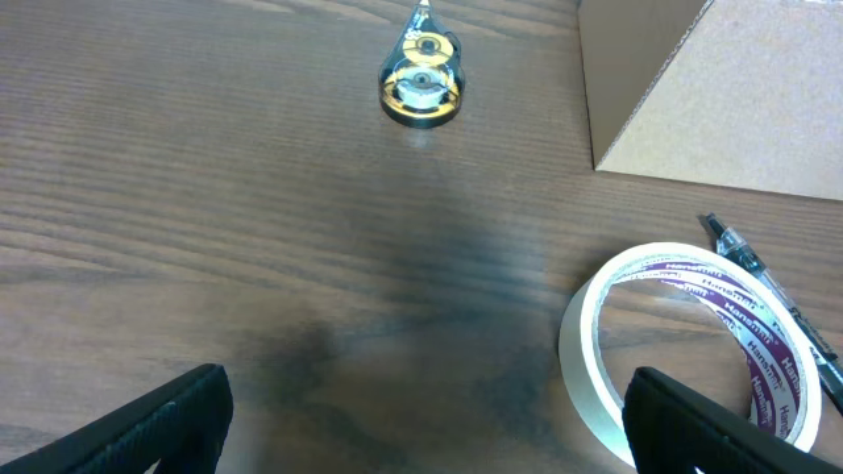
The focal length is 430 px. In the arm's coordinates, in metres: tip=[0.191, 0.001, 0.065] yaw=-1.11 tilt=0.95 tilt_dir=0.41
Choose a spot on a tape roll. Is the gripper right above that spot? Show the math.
Tape roll: pixel (677, 263)
Where the gripper would land: (408, 421)
Gap right in the image ≈ 0.113 m
Gap up in the image ≈ 0.062 m
Image right, in the arm's axes = (cos(yaw), sin(yaw)) = (cos(-1.11), sin(-1.11)) = (0.445, -0.896)
Image up, in the arm's axes = (-sin(yaw), cos(yaw)) = (0.896, 0.445)
Move = gap right * image right + gap up * image up = 0.113 * (0.445, -0.896) + 0.062 * (0.896, 0.445) = (0.106, -0.074) m
Goal = tip + move = (0.191, 0.001) + (0.106, -0.074) = (0.297, -0.073) m
Length of the move = sqrt(0.106^2 + (-0.074)^2) = 0.129 m
Lined up (within 0.02 m)? 0.129 >= 0.02, so no
